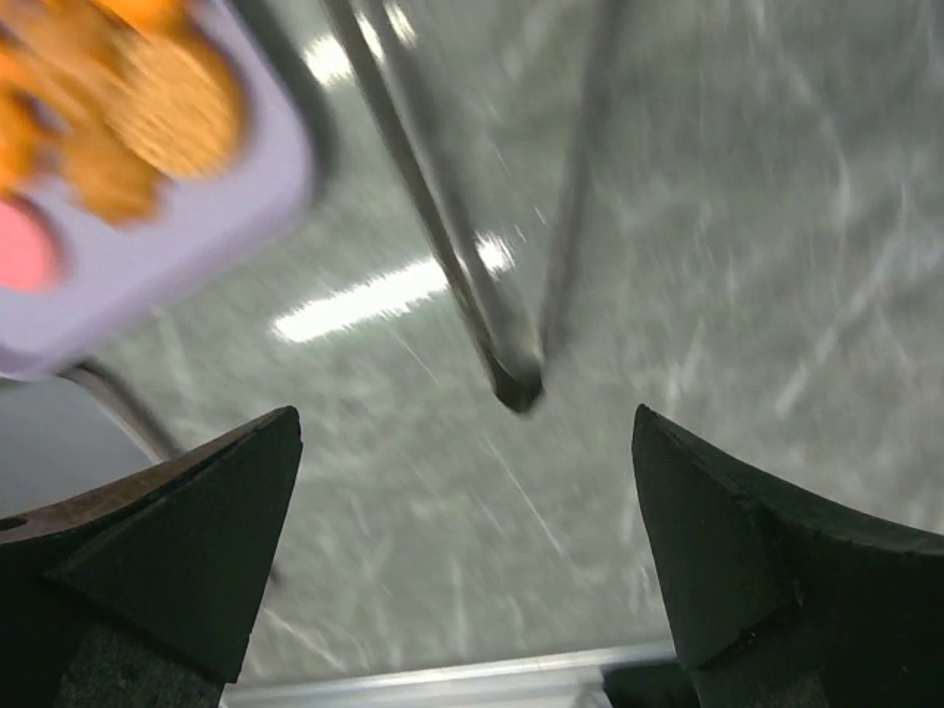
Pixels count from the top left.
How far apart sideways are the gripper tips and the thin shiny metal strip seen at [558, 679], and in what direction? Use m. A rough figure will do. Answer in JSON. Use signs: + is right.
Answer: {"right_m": 0.05}
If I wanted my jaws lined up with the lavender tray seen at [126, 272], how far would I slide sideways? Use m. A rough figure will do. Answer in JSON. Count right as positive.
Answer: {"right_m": -0.15}
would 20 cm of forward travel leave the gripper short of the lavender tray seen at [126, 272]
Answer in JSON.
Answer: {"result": false}
